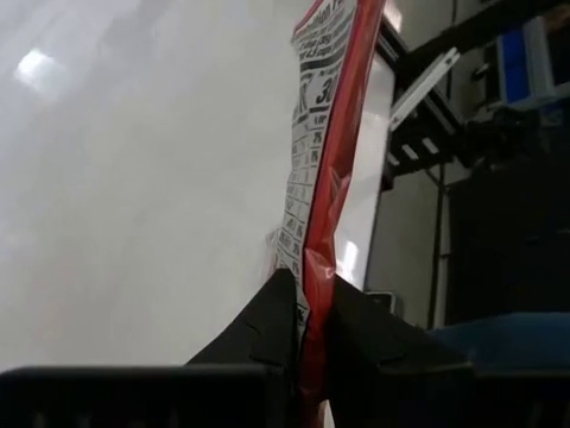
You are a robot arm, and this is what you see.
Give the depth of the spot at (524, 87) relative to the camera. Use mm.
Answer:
Its depth is about 2566 mm.
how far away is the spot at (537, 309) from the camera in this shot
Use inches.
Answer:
I'd say 73.7 in.
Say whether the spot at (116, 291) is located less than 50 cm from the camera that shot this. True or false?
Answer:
True.
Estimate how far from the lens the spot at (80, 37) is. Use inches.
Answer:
Around 11.6 in.
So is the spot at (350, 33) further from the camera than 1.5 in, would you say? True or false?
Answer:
True.
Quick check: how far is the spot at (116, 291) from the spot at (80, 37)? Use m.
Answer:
My estimate is 0.200 m.
